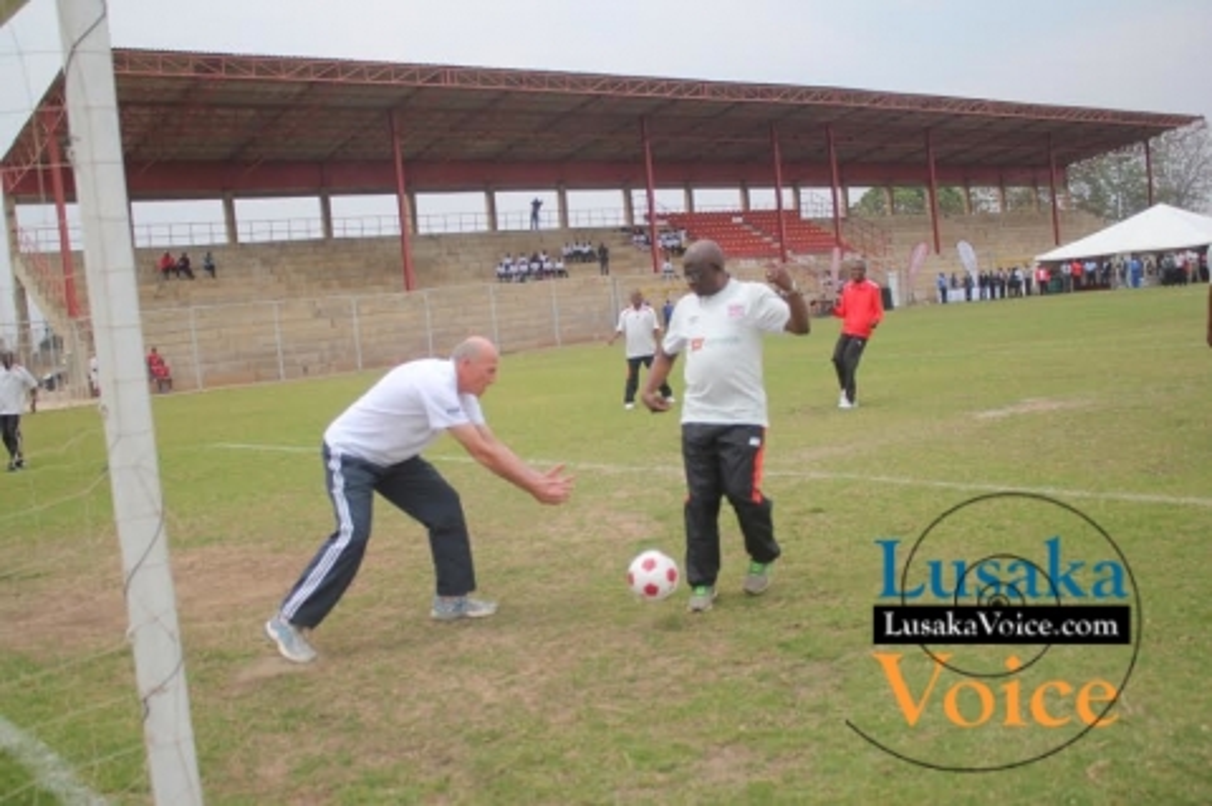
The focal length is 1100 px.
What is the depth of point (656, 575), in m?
5.348
